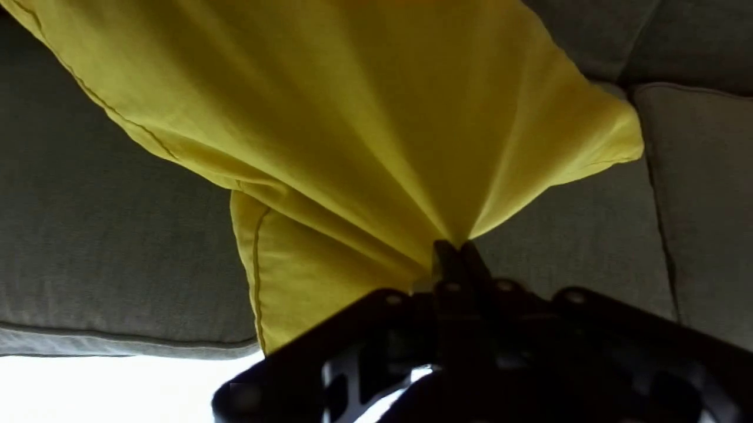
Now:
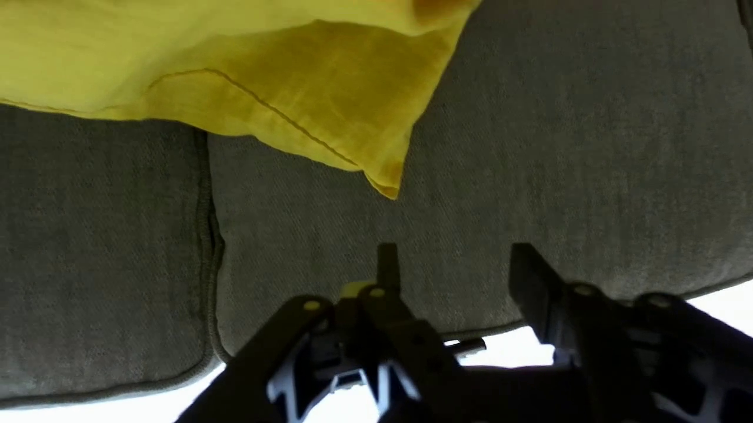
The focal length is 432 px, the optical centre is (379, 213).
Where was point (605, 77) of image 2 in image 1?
[548, 199]
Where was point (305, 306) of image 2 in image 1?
on the gripper
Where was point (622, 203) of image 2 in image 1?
[552, 280]
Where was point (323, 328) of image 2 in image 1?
on the gripper
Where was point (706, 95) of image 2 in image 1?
[614, 222]
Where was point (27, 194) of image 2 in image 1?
[188, 206]
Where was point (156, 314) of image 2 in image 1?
[240, 295]
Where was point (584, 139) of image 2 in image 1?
[530, 235]
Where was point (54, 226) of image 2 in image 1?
[197, 227]
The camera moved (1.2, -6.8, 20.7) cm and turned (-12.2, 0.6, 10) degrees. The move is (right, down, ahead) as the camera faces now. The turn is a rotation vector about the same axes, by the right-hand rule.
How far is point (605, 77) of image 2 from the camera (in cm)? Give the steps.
In image 1: (548, 199)
Lens distortion: small
Without the rotation = (548, 199) rotated by (12.2, -0.6, -10) degrees = (536, 75)
Parallax in x = 536 - 605 = -69 px
Pixels from centre = 536 - 379 = 157 px
Depth = (focal length · move right - pixels from centre · move ahead) / parallax = (432 · 1.2 - 157 · 20.7) / (-69) = (518.4 - 3249.9) / (-69) = -2731.5 / (-69) = 39.6 cm
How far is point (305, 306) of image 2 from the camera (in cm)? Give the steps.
In image 1: it moves with the camera, so can't triangulate
Depth ≈ 11.5 cm
